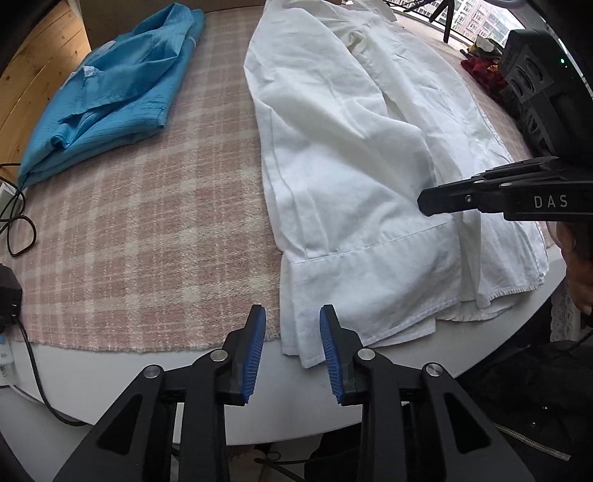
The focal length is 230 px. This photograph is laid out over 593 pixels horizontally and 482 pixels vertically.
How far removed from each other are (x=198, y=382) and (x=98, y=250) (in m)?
0.15

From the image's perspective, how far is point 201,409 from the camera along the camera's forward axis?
5.1 cm

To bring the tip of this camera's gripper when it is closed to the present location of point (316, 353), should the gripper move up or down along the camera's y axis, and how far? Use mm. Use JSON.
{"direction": "down", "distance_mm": 26}

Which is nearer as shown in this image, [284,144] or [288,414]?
[288,414]

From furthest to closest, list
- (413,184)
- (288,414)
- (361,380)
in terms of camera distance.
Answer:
(413,184), (288,414), (361,380)

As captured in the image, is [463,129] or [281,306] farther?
[463,129]

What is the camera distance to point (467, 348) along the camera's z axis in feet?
0.44

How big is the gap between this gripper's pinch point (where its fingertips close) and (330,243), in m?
0.04

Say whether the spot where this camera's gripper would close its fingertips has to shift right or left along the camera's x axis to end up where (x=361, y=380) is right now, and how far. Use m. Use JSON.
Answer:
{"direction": "right", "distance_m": 0.024}

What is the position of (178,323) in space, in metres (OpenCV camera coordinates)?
(-0.073, 0.046, 0.126)

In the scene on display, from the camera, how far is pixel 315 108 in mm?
147

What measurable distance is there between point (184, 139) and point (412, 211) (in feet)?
0.61

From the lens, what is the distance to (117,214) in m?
0.14

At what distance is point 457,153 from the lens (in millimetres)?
149

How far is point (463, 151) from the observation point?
0.499ft

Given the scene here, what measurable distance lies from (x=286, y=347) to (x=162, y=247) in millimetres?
104

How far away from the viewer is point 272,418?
117 mm

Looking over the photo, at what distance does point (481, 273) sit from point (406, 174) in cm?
10.3

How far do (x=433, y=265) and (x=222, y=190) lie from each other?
0.15 m

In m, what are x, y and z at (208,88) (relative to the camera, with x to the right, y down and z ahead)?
(-0.083, -0.159, 0.170)

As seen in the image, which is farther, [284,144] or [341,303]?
[284,144]

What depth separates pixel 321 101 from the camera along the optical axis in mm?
149

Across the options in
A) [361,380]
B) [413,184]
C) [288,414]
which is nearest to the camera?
[361,380]

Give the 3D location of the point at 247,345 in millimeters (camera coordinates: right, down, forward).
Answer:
(-18, 37, 82)

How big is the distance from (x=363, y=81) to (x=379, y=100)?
2.6 centimetres

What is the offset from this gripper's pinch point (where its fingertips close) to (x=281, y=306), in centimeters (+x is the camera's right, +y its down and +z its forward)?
(-0.6, -0.2, 0.1)

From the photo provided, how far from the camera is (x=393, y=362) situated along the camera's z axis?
0.429 ft
